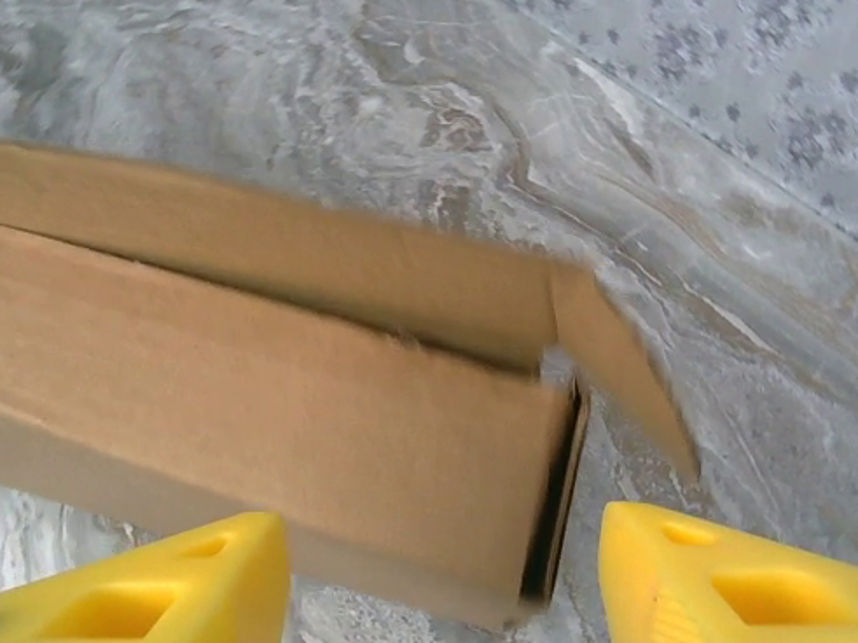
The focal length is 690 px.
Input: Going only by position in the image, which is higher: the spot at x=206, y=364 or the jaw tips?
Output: The spot at x=206, y=364.
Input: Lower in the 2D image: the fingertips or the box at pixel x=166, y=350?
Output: The fingertips.
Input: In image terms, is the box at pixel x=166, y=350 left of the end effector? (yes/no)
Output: Yes.
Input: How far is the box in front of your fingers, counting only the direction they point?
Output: 7.3 cm.
